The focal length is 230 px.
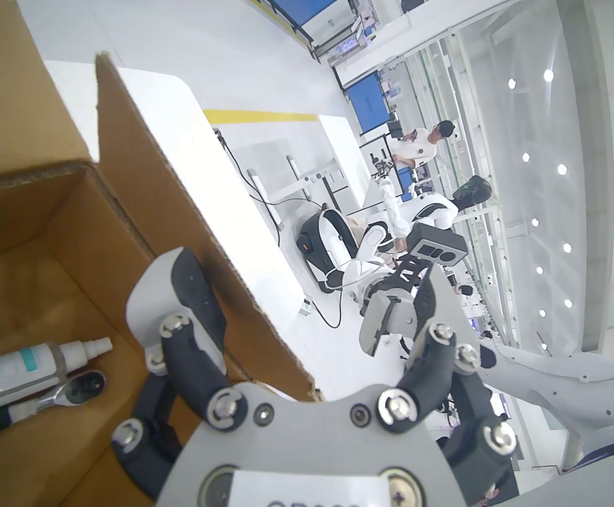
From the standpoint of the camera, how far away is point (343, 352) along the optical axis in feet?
7.222

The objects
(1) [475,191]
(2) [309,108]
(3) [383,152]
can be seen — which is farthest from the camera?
(2) [309,108]

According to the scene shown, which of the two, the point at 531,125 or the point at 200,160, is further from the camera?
the point at 531,125

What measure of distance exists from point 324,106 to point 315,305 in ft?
12.720

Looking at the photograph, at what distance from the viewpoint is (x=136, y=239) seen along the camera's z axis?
0.168m

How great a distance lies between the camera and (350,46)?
5383mm

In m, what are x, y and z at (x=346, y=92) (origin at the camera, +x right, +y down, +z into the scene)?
(0.960, -4.734, 6.601)

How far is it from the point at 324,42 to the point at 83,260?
6.595m

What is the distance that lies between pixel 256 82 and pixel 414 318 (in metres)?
2.621

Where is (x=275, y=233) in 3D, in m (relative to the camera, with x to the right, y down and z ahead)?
(-0.278, -0.152, 1.716)

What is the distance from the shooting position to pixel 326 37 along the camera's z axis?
15.464 ft

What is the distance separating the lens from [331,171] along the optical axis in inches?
58.67

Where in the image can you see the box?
[143,158]

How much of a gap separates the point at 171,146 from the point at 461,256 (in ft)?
1.589

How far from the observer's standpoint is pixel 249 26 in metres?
2.344

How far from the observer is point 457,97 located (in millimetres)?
6280

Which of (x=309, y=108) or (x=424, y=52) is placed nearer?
(x=309, y=108)

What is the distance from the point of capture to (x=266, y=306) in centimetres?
50.0
